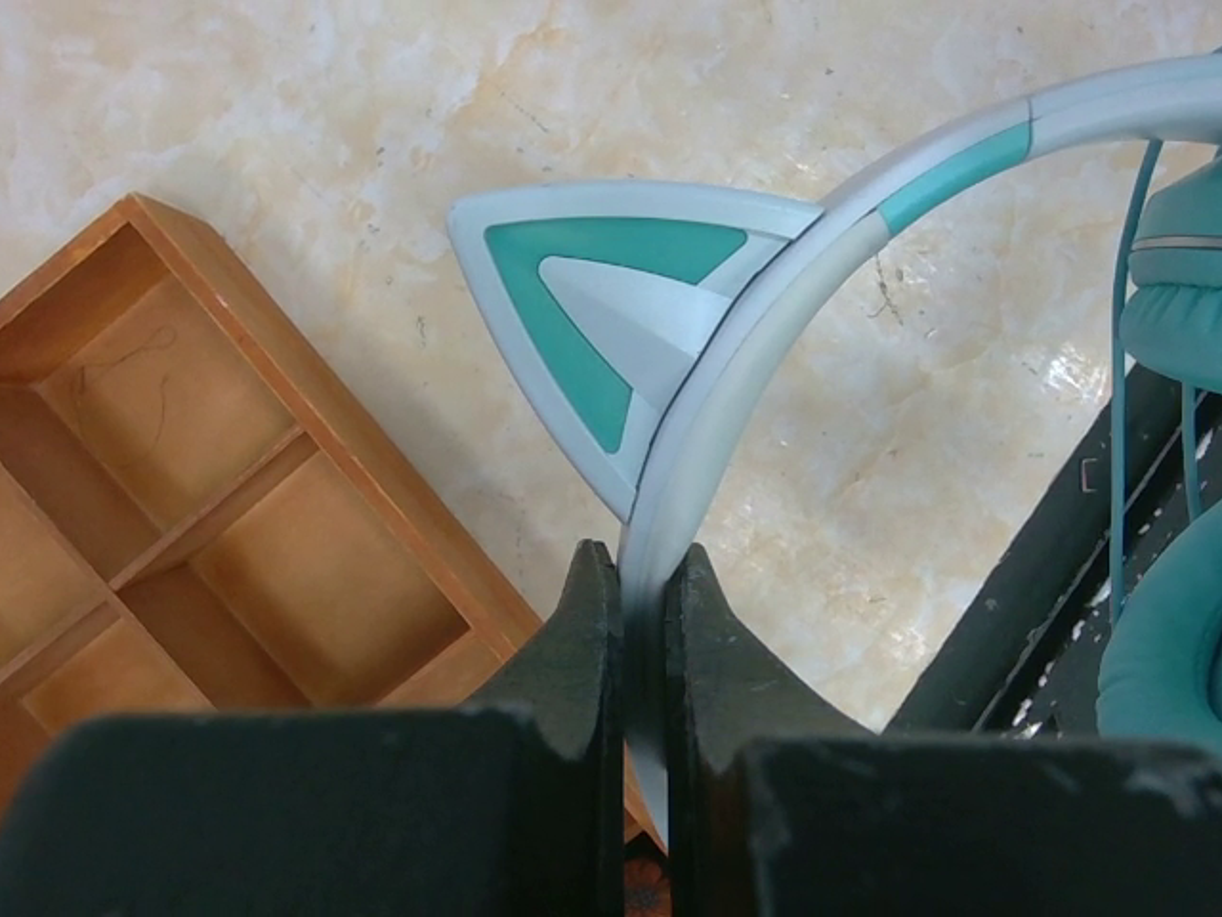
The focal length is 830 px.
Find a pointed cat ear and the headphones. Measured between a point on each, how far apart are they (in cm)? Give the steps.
Pointed cat ear: pixel (608, 266), depth ≈ 11.5 cm
Headphones: pixel (653, 285), depth ≈ 11.5 cm
Difference in the image plane ≈ 0.7 cm
Depth difference = 11.5 − 11.5 = 0.0 cm
Straight-line distance = √(difference in the image plane² + depth difference²) = √(0.7² + 0.0²) = 0.7 cm
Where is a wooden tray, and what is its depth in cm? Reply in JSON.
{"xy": [283, 581], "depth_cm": 30.5}
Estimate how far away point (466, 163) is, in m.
0.299
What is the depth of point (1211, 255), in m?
0.120
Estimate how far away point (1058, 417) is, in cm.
31.0
